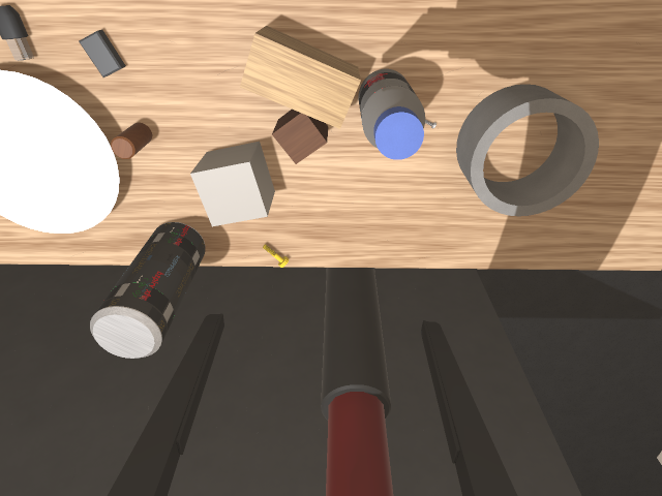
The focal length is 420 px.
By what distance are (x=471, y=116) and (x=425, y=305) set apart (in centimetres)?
64.4

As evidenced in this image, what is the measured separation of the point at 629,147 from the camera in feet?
1.211

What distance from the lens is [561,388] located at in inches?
68.46

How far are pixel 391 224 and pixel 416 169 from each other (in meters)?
0.060

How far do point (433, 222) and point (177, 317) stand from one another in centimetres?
67.6

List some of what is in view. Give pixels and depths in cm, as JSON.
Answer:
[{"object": "block", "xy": [300, 76], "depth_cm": 29.3}, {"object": "cylinder", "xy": [131, 141], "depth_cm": 33.5}, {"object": "bottle", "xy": [391, 114], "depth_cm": 25.4}, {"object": "bolt", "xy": [276, 256], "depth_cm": 42.7}, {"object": "can", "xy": [149, 292], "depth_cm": 32.7}]

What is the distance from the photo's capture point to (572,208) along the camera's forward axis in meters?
0.402

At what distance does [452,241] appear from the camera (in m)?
0.424

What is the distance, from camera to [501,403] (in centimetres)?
72.5

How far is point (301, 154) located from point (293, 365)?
0.549m

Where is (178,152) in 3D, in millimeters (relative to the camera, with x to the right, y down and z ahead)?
(-136, -85, 378)

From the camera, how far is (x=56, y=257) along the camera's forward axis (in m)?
0.442

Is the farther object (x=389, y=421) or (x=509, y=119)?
(x=389, y=421)

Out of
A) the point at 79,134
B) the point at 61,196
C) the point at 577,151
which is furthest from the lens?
the point at 61,196

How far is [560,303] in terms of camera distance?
1497mm

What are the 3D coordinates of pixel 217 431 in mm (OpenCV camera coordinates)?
(-182, 295, 679)

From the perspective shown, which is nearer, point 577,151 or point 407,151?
point 407,151

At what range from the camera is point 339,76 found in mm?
292
